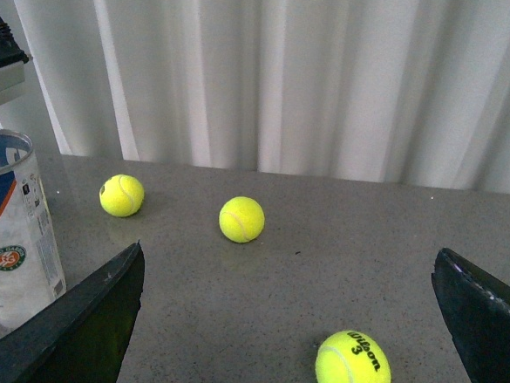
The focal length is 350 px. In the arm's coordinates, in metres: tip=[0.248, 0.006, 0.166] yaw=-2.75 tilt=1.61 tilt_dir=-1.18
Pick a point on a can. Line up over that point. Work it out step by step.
Can: at (10, 235)
Spot straight below the gripper: below the picture
Offset right in the picture ≈ -0.231 m
Offset up in the picture ≈ 0.170 m
Picture right, in the arm's axes = (cos(yaw), sin(yaw)) = (cos(-2.75), sin(-2.75)) = (-0.924, -0.382)
Picture up, in the arm's axes = (-sin(yaw), cos(yaw)) = (0.382, -0.924)
Move = offset right · picture right + offset up · picture up = -0.231 · (-0.924, -0.382) + 0.170 · (0.382, -0.924) = (0.278, -0.069) m
Target = tip + move = (0.248, 0.006) + (0.278, -0.069) = (0.526, -0.063) m
Distance to move = √(0.278² + (-0.069)²) = 0.286 m
Already lined up (within 0.02 m)? 0.286 ≥ 0.02, so no
